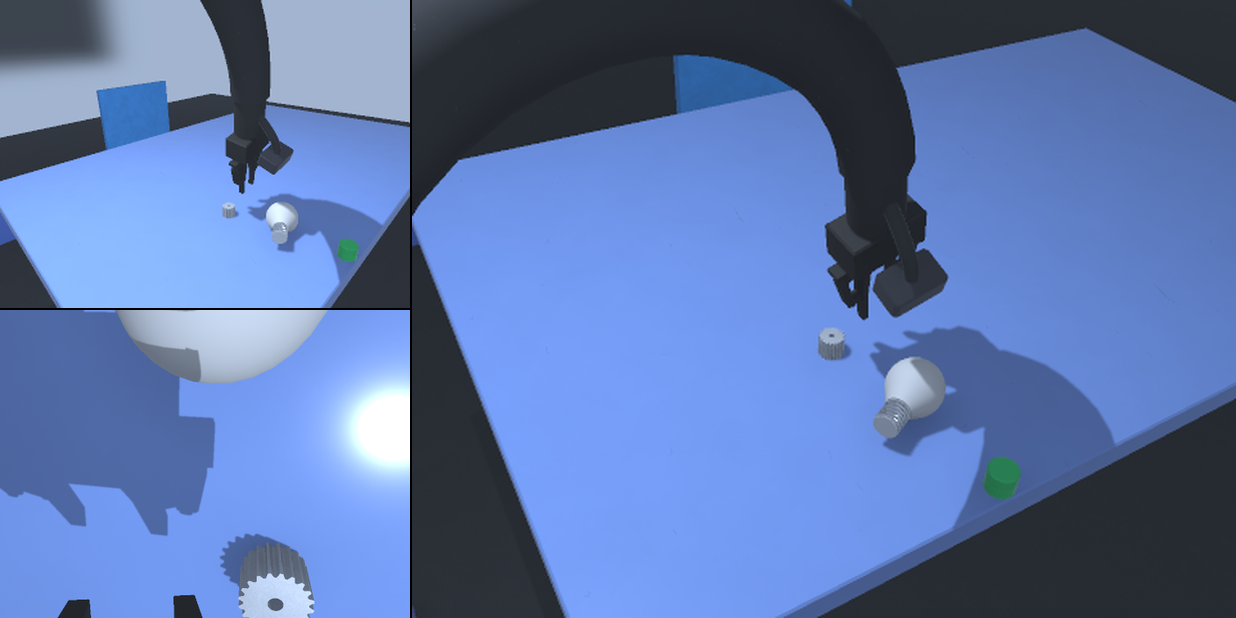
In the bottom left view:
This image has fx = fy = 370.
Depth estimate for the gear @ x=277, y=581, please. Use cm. 12.8 cm
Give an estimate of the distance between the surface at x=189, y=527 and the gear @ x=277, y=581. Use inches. 1.6 in
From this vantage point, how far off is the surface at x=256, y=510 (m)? 0.145 m
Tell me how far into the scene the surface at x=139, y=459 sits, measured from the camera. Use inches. 5.7 in
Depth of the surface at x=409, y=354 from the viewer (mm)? 123 mm
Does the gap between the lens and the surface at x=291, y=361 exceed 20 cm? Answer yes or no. no
